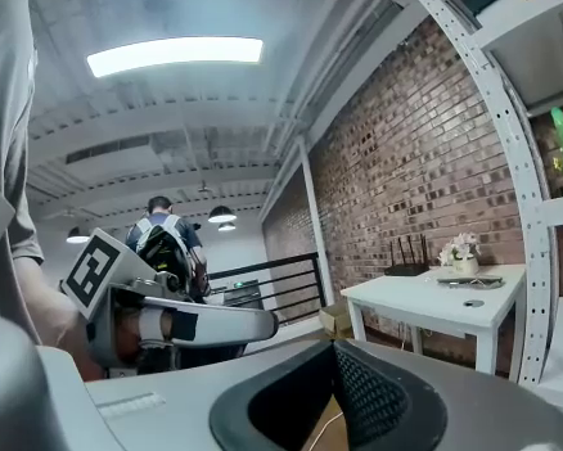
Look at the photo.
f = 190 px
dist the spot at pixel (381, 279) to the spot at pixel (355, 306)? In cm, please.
24.5 cm
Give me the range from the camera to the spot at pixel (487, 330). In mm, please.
275 mm
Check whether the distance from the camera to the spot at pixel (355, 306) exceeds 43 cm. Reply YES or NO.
YES
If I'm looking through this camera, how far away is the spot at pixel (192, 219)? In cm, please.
531.9 cm
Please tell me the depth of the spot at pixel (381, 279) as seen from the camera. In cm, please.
103.5 cm
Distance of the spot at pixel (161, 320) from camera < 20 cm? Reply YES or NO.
YES
